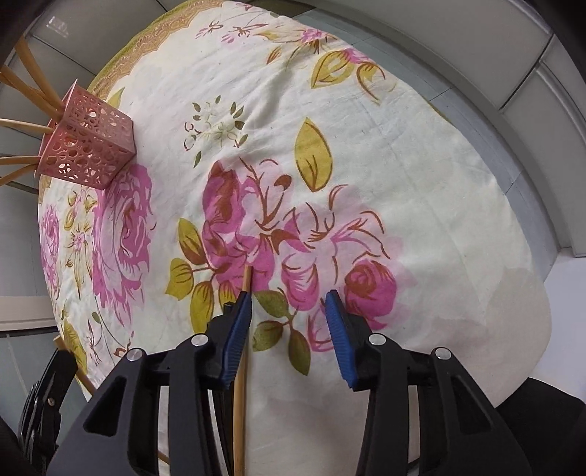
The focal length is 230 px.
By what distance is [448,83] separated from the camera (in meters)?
0.39

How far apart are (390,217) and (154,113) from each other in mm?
252

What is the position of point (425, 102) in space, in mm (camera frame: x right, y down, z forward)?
(100, -102, 118)

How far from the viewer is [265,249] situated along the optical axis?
13.9 centimetres

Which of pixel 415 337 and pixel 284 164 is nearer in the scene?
pixel 415 337

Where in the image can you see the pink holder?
(90, 147)

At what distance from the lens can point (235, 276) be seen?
143 millimetres

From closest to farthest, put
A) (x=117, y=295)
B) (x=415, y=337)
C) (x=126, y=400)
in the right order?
(x=126, y=400)
(x=415, y=337)
(x=117, y=295)

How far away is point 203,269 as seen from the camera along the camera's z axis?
14.9 cm

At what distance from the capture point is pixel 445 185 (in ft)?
0.37

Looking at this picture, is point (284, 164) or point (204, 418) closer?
point (204, 418)

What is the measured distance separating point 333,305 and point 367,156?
0.09 m

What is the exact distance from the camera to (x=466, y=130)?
0.38 meters

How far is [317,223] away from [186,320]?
0.12 metres

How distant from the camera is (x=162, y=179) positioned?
168 millimetres

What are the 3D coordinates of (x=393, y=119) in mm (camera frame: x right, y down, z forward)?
(70, -83, 124)

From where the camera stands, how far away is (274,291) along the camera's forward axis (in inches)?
5.33

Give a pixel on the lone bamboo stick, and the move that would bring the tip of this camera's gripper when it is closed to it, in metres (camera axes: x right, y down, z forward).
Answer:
(241, 397), offset (-0.035, 0.076, 0.004)

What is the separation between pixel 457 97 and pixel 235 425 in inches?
30.71
